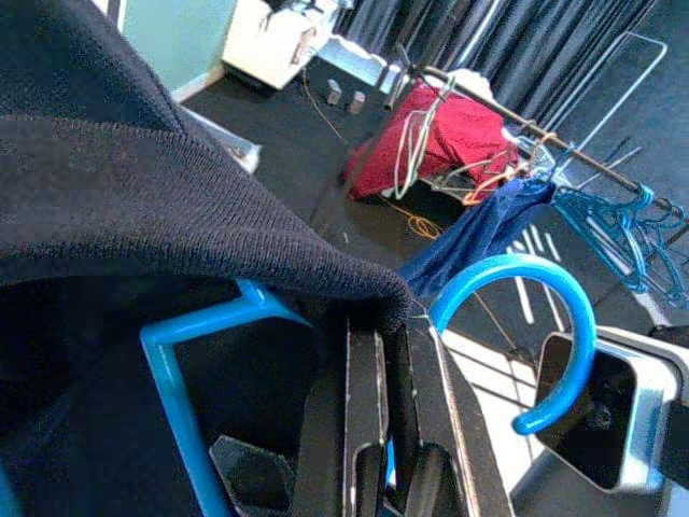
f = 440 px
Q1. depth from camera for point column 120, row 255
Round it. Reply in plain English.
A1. Point column 120, row 255 sits about 7 centimeters away.

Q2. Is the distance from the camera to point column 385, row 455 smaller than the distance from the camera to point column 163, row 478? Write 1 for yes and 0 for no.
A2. 1

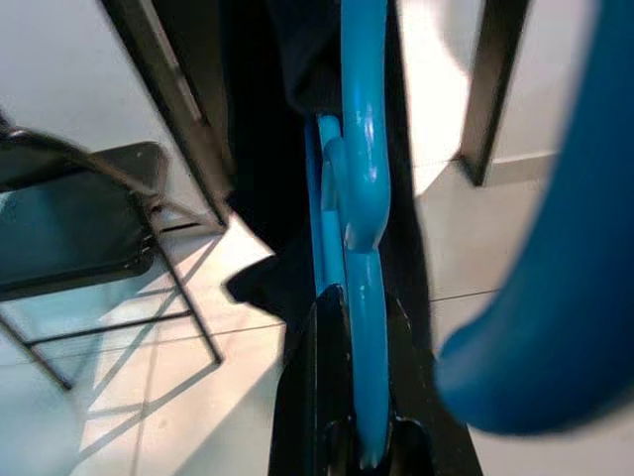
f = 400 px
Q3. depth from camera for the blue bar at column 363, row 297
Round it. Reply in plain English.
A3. The blue bar at column 363, row 297 sits about 7 centimeters away.

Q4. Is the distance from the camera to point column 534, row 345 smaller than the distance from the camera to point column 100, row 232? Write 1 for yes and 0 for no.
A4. 1

